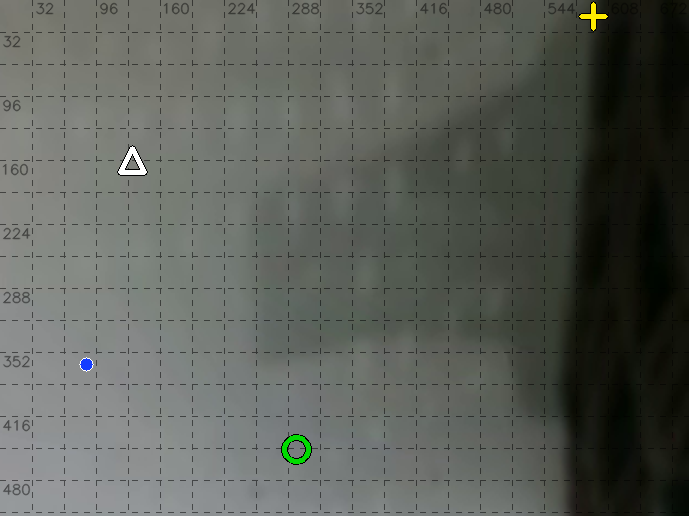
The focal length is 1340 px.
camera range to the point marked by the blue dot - 16.9 centimetres
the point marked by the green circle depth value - 18.5 centimetres
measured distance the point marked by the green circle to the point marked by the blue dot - 3.3 centimetres
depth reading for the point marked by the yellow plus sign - 17.2 centimetres
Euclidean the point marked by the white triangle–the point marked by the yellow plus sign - 6.2 centimetres
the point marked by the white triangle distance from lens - 16.2 centimetres
